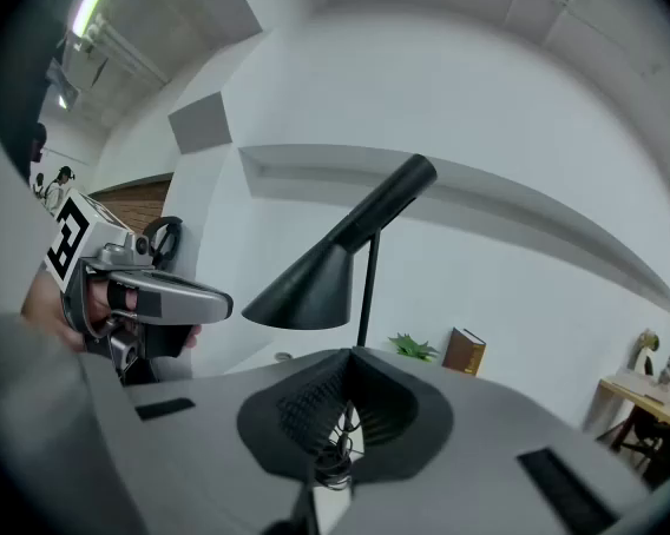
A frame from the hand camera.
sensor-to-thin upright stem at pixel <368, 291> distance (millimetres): 213
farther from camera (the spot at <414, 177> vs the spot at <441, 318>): spot at <441, 318>
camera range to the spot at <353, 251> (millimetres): 223
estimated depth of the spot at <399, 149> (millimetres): 441
